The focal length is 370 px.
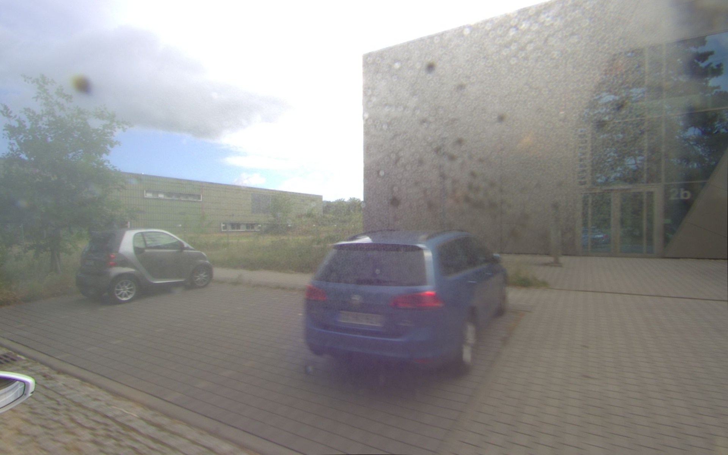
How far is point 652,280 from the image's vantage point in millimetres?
9135

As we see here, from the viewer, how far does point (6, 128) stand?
9.72 metres

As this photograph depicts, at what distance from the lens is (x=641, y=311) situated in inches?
246

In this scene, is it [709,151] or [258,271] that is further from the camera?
[709,151]

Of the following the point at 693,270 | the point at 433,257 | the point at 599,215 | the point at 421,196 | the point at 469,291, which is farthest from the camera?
the point at 421,196

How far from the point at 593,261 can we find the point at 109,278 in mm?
14219

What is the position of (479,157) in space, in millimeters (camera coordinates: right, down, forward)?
(5101, -3267, 16555)

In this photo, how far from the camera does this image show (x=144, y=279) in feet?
27.4

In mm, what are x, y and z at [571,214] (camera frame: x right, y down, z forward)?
(8179, -759, 14695)

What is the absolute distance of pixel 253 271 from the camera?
40.1 ft

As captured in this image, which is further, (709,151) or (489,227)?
(709,151)

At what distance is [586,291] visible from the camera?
8034 millimetres

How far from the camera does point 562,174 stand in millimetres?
14831

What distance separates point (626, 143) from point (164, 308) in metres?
39.1

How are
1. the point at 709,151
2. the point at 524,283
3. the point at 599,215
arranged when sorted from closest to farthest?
1. the point at 524,283
2. the point at 599,215
3. the point at 709,151

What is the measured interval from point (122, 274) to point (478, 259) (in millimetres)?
7475

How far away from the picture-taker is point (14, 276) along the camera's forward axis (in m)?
9.59

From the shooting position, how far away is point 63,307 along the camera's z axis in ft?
25.1

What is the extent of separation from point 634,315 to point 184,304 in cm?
817

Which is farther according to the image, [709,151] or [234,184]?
[234,184]

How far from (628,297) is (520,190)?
29.2 ft

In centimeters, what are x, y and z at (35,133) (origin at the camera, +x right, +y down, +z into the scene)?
(-879, -259, 993)

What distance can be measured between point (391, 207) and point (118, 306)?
13.2m
